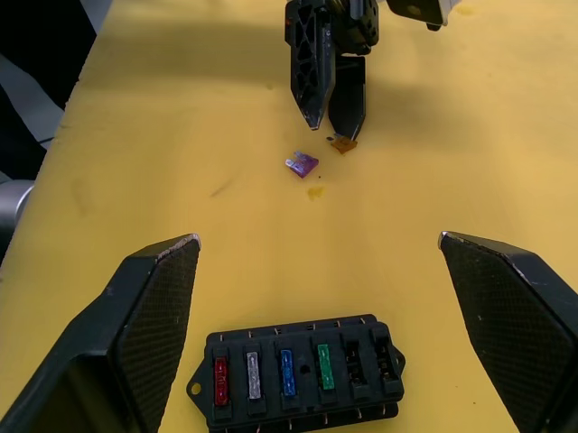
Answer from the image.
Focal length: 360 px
Q1. Compare the fuse box near <303, 379> with the spot at pixel <367, 24>: which one is closer to the camera?
A1. the fuse box near <303, 379>

Q2. Along the viewing direction, how far away is the spot at pixel <230, 163>? Measure in m.
A2. 0.243 meters

Q3. The spot at pixel <491, 290> or the spot at pixel <284, 232>: which one is nearer the camera?
A3. the spot at pixel <491, 290>

Q4. I'd like to know which is nearer the camera: the spot at pixel <300, 345> or the spot at pixel <485, 312>.
A4. the spot at pixel <485, 312>

Q5. How far does the camera sit from the spot at pixel <118, 23>? Measure in m.
A5. 0.305 meters

